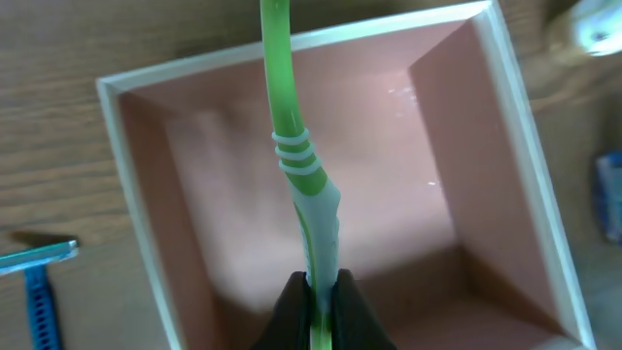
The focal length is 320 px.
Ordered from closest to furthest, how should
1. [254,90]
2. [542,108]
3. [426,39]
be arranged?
[426,39]
[254,90]
[542,108]

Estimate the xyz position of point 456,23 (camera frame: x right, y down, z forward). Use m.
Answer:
(0.077, -0.082, 0.169)

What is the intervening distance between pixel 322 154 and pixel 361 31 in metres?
0.097

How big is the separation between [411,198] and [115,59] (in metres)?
0.233

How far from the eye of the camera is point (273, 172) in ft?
0.741

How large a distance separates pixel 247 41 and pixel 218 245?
147 mm

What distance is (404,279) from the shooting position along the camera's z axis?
24.0 cm

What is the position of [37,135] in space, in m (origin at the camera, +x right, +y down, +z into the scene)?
(-0.177, -0.026, 0.200)

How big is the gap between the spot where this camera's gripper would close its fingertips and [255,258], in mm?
134

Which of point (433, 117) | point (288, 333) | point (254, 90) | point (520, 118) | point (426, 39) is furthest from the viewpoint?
point (433, 117)

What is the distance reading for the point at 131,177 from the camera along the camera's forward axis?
132 mm

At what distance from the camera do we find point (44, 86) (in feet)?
0.663

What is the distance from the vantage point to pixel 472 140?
19.6 centimetres

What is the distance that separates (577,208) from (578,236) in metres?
0.025

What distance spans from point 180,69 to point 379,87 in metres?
0.151

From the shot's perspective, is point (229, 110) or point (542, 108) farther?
point (542, 108)

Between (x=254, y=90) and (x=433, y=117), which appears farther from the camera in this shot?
(x=433, y=117)

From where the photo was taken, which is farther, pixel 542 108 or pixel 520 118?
pixel 542 108

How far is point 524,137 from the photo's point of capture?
163mm

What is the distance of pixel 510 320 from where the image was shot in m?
0.204

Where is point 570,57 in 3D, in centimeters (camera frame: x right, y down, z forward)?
(22.2, -10.2, 26.9)

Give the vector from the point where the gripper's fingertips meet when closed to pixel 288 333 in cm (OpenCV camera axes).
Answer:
(-0.4, -0.3, -3.4)

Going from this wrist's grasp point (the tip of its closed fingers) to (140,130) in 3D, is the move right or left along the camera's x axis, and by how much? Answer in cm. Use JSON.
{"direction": "left", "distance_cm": 8.7}

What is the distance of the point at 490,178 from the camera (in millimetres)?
192

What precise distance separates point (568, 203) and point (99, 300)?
1.226ft

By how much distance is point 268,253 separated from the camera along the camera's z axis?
223mm

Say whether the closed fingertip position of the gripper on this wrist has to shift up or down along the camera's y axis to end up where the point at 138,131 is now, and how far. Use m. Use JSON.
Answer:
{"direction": "up", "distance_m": 0.055}
